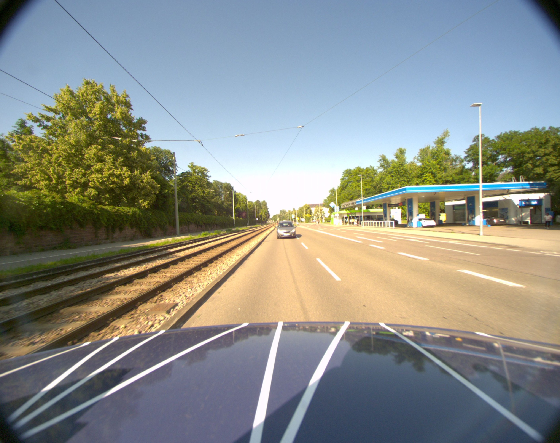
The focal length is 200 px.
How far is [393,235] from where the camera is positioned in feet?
66.9

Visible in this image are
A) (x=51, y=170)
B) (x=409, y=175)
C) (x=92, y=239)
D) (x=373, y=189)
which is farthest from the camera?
(x=373, y=189)

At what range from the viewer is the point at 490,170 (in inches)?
1534

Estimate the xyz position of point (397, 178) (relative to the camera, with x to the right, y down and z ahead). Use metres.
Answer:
(32.80, -12.72, 55.50)

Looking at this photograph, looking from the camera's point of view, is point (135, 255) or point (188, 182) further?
point (188, 182)

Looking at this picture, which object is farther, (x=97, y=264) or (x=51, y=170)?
(x=51, y=170)

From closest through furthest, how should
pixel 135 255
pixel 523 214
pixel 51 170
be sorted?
pixel 135 255 < pixel 51 170 < pixel 523 214

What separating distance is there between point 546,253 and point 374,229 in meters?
20.5

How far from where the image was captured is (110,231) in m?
15.9

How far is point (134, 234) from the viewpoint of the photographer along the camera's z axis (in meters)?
18.5

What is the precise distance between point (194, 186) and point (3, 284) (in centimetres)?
4037

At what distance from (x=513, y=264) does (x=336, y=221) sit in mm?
57175

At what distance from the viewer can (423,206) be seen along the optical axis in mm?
50989

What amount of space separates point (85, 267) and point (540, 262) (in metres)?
18.0

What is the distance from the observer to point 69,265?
7973 millimetres

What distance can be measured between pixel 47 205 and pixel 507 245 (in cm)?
2673

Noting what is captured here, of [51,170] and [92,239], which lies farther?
[51,170]

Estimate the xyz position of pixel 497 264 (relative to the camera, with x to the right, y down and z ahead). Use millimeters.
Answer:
(7624, 1442, 6930)

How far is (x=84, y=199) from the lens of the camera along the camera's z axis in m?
14.1

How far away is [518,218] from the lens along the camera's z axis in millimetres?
28669

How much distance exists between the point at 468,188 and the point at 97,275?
3553 cm

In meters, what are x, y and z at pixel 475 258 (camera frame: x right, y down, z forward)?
(7.84, 1.41, 7.94)

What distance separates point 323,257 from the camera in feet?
28.6
